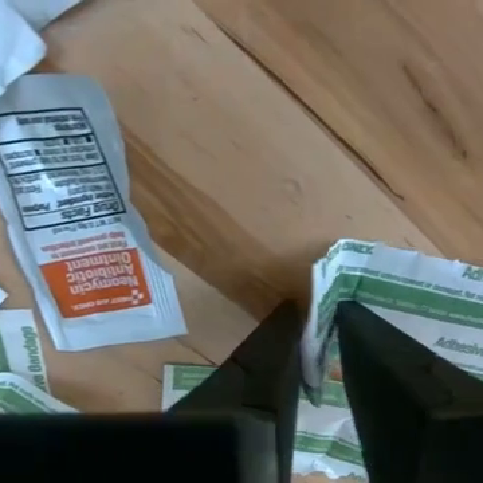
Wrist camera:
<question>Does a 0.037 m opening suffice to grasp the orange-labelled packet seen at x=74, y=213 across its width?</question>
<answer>yep</answer>
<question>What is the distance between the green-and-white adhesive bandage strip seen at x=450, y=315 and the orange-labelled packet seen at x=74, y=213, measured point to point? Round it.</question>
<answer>~0.07 m</answer>
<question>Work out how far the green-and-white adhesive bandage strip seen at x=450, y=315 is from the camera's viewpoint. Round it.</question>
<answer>~0.09 m</answer>
